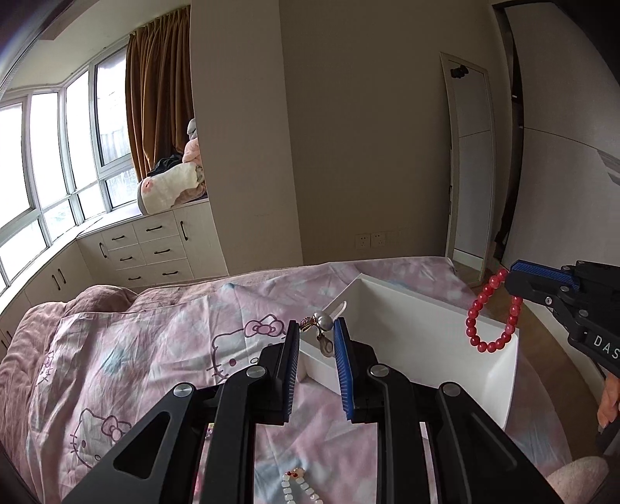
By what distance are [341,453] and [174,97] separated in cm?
205.9

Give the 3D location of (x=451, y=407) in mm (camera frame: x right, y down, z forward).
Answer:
(44, 45, 56)

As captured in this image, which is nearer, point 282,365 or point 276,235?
point 282,365

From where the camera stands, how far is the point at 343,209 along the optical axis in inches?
44.77

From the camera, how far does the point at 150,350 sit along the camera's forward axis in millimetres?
399

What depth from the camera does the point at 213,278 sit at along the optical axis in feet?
4.938

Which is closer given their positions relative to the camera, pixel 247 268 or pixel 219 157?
pixel 219 157

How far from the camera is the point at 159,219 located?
1.250m

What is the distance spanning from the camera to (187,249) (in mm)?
1378

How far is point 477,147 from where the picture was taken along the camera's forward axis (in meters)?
1.180

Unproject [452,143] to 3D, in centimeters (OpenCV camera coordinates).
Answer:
(72.0, -63.8, 94.6)

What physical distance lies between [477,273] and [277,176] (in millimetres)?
1410

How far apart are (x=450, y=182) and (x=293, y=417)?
4.337 feet

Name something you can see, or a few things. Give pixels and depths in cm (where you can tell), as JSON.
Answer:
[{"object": "pearl earring", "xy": [324, 326]}, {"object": "white bin", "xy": [500, 372], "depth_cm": 24.7}]

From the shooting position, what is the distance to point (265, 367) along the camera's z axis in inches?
3.23

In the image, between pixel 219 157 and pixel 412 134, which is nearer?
pixel 219 157

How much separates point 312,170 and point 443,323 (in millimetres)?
889

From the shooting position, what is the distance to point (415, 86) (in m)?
0.825
